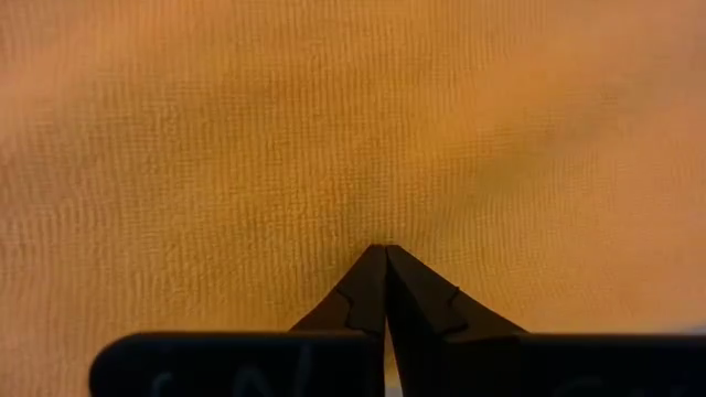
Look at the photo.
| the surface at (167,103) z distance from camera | 3 inches |
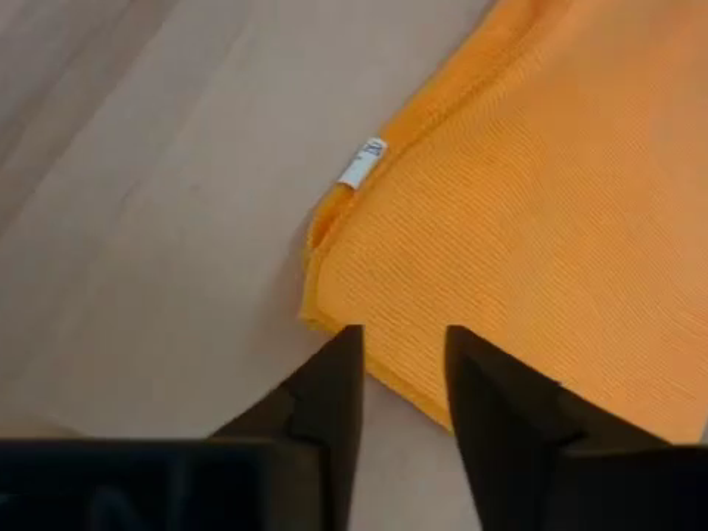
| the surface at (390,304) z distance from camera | 6 inches |
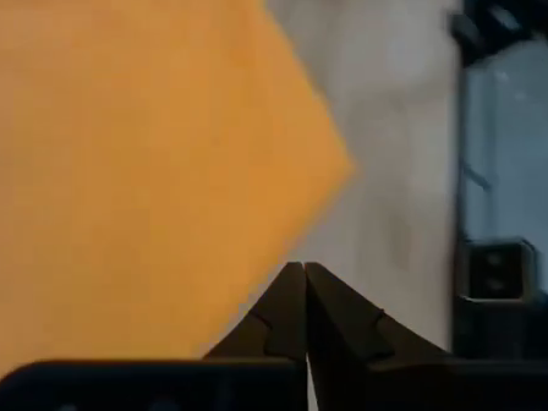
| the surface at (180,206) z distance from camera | 6 inches |
